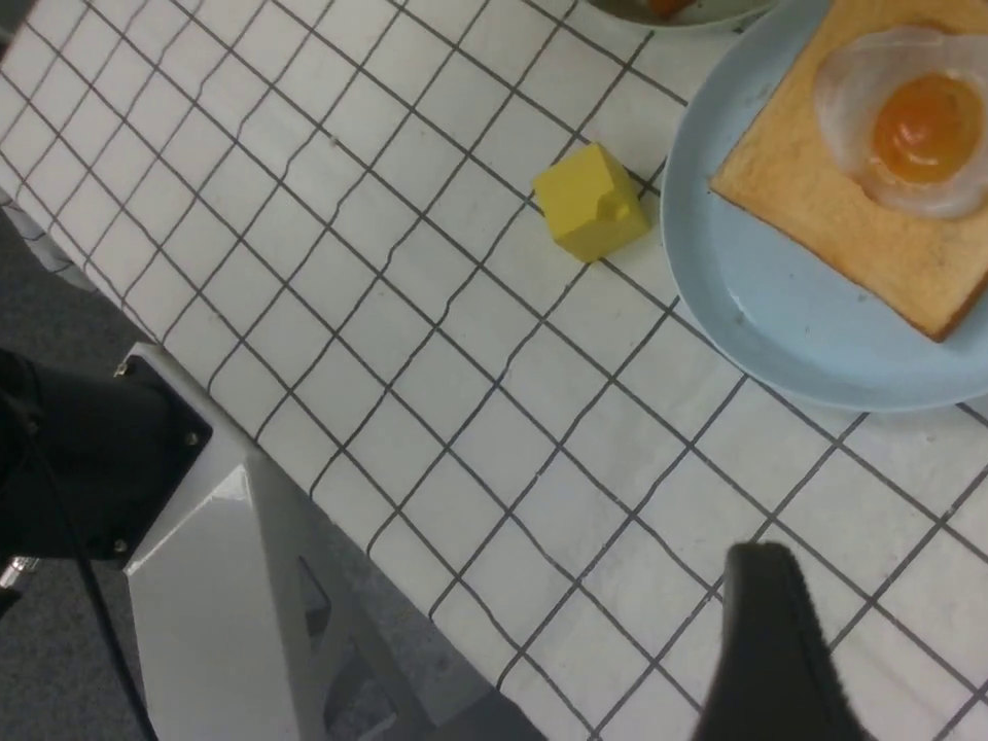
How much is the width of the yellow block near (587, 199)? 44 mm
